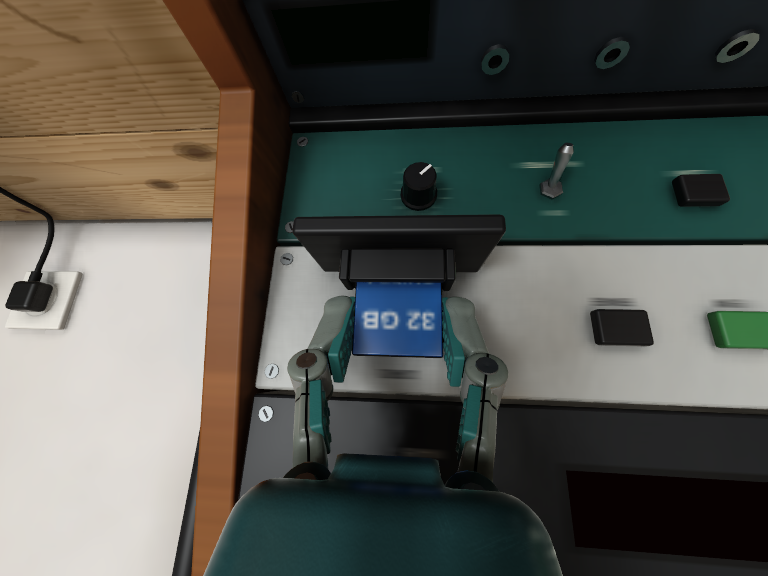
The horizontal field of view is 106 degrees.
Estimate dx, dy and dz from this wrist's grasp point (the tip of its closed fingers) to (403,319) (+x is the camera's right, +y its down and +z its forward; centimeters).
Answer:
(0.2, -0.3, -0.2)

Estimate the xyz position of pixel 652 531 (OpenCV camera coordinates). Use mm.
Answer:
(103, 94, 112)

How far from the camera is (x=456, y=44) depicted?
5.52 inches

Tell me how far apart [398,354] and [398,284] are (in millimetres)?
28

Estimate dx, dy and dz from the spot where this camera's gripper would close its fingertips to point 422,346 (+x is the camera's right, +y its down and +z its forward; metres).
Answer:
(0.009, 0.007, -0.006)

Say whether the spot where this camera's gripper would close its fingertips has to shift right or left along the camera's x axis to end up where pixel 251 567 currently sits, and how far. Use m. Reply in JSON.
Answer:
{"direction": "left", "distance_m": 0.026}

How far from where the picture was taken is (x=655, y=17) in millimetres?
127

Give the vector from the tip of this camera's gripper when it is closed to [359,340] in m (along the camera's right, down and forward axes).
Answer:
(-0.015, 0.006, -0.003)

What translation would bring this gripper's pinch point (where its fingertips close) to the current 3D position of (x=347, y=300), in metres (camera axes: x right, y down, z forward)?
(-0.021, -0.010, 0.001)

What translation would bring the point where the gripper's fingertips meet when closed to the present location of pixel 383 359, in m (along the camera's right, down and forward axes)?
(-0.006, 0.019, 0.019)

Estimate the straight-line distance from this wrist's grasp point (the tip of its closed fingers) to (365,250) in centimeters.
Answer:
3.4

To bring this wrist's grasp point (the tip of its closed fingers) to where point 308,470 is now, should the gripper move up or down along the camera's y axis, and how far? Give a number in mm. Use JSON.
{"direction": "down", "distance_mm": 26}

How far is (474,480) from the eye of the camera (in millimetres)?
63

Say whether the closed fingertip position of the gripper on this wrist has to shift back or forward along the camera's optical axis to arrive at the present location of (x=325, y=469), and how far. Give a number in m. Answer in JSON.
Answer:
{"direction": "back", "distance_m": 0.053}

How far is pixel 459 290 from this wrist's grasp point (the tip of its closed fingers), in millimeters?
43

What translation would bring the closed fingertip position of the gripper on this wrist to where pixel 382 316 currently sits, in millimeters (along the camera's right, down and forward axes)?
(-6, -4, -1)

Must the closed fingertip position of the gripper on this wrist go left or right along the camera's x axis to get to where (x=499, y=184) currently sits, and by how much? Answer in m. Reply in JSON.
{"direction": "right", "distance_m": 0.058}

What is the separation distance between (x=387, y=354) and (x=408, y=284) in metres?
0.030

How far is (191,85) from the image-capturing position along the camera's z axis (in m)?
0.220

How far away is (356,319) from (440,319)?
3.4cm
